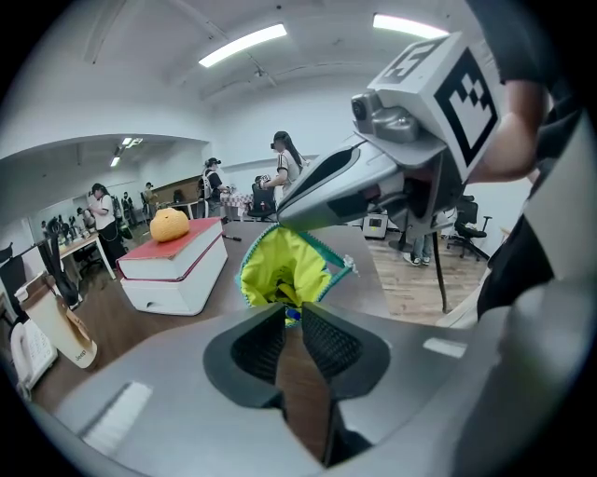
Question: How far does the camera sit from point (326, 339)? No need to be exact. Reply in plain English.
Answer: Point (326, 339) sits 0.08 m from the camera.

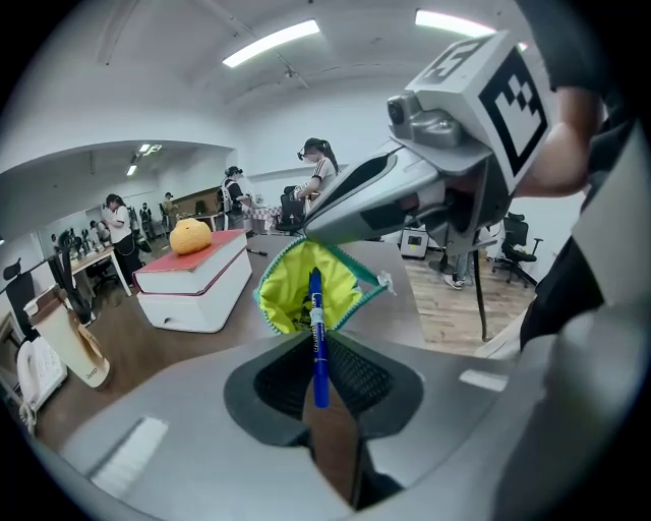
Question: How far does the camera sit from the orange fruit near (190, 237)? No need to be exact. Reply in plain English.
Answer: The orange fruit near (190, 237) sits 0.27 m from the camera.

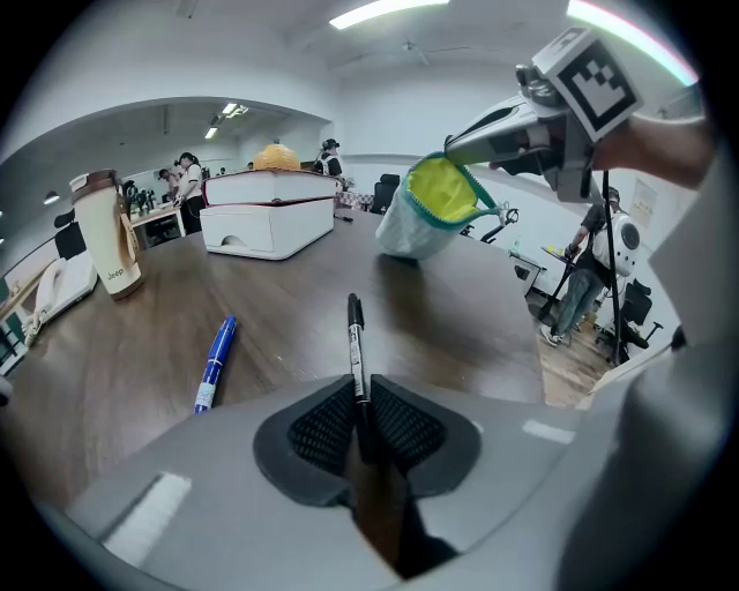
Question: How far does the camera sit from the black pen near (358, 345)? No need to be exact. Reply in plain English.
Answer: The black pen near (358, 345) sits 0.13 m from the camera.

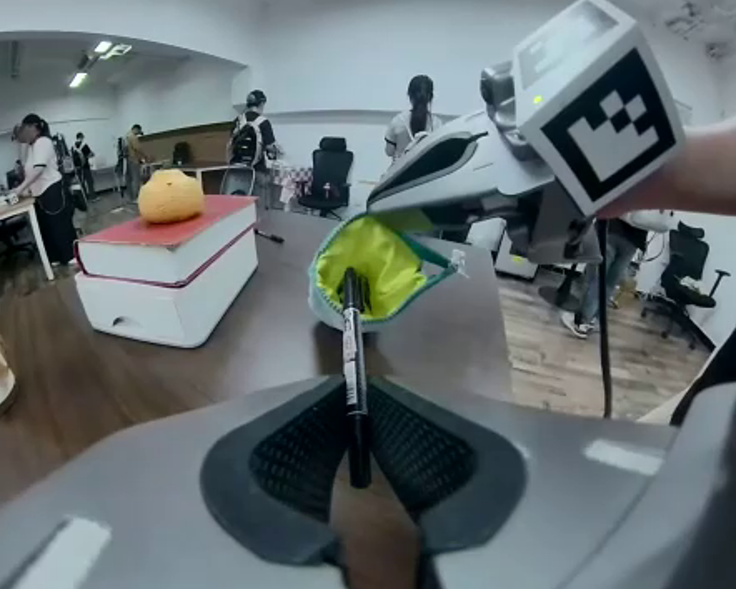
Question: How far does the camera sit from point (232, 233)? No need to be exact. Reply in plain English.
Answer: Point (232, 233) sits 0.35 m from the camera.

